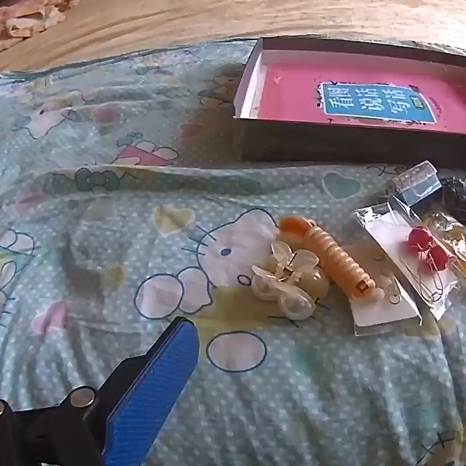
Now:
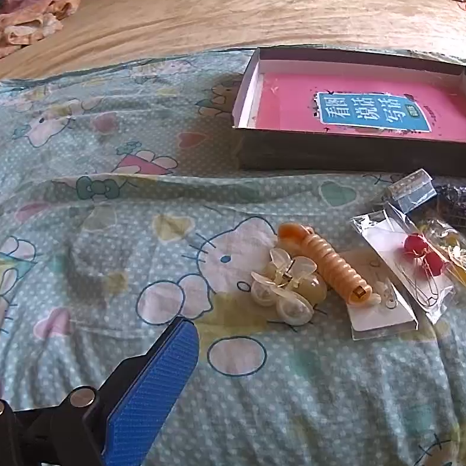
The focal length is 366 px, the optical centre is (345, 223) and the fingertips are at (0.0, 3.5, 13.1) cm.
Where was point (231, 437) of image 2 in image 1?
[231, 434]
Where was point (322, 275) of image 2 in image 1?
[324, 268]
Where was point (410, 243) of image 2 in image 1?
[414, 236]
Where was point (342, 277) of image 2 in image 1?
[345, 271]
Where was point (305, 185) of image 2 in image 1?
[308, 177]
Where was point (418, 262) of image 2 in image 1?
[422, 256]
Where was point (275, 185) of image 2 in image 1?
[277, 176]
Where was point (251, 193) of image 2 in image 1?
[252, 185]
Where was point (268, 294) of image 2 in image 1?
[269, 288]
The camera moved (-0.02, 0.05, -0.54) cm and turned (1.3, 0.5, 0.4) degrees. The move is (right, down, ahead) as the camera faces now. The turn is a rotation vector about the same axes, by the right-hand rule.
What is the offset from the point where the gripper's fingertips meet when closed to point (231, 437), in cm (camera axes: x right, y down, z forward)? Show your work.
In image 1: (231, 434)
Lens distortion: too large to triangulate
Depth ≈ 17.4 cm
Right of the camera ≈ -6.5 cm
Down from the camera ≈ 12.2 cm
Offset = (right, down, depth) - fingertips = (-6.5, 12.2, 17.4) - (0.0, 3.5, 13.1) = (-6.5, 8.7, 4.3) cm
Would the fingertips close on that exact spot? no
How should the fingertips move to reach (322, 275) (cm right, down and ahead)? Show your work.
In image 1: (324, 268)
Lens distortion: small
Corrected for the turn = (324, 268) rotated by (-1.3, -0.5, -0.4) degrees = (321, 277)
Disparity in y = 277 - 275 = 2 px, too small to triangulate
Depth ≈ 22.8 cm
Right of the camera = (x - centre x) * depth / focal length = (322 - 345) * 22.8 / 366 = -1.4 cm
Down from the camera = (y - centre y) * depth / focal length = (275 - 223) * 22.8 / 366 = 3.2 cm
Offset = (right, down, depth) - fingertips = (-1.4, 3.2, 22.8) - (0.0, 3.5, 13.1) = (-1.4, -0.3, 9.7) cm
Would the fingertips close on that exact spot? no
